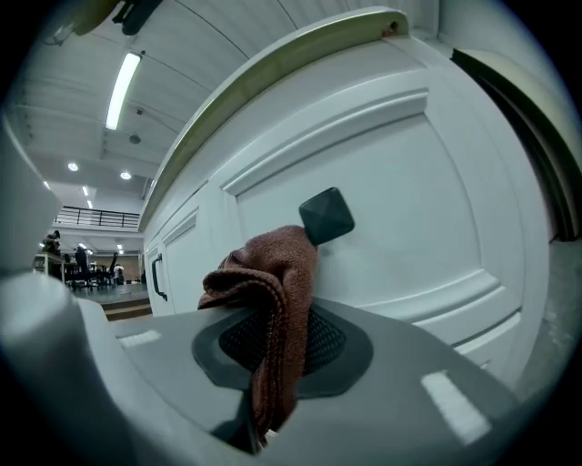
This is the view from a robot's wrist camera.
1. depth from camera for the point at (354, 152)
About 92 mm from the camera.
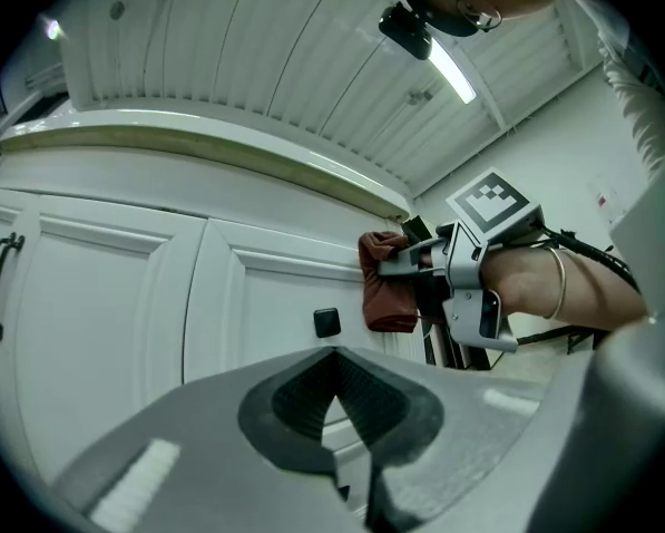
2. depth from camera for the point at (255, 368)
About 76 mm from the camera.
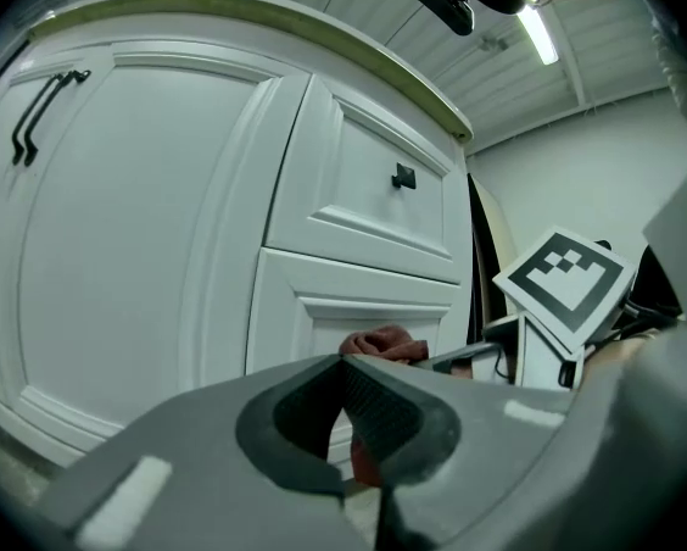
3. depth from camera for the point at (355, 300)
About 170 mm from the camera.
